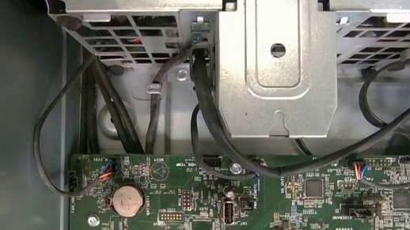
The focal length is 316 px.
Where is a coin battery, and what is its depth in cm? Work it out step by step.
Pixel: (128, 200)
Endpoints: (110, 201), (144, 201)
Apparent size = 144 − 110 = 34 px
Physical size ≈ 2.3 cm
Distance = focal length × physical size ÷ apparent size = 316 × 2.3 ÷ 34 = 21.4 cm
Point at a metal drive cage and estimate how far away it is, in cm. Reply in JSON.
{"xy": [274, 37], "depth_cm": 12.8}
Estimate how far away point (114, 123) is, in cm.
22.0
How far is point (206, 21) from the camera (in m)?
0.140
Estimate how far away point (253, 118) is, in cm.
12.7
